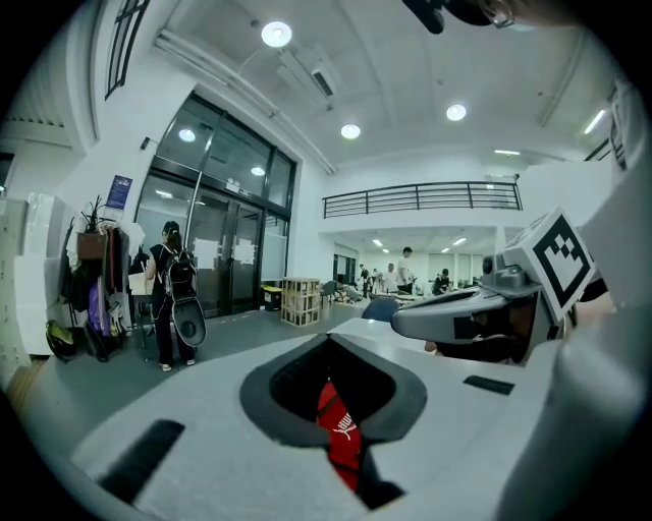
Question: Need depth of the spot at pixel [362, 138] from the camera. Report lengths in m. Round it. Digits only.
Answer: 3.8

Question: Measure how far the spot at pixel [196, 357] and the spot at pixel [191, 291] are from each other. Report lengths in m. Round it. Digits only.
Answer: 0.9

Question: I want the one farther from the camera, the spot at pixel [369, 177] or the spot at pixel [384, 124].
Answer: spot at pixel [369, 177]

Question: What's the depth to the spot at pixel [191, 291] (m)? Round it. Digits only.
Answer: 1.1

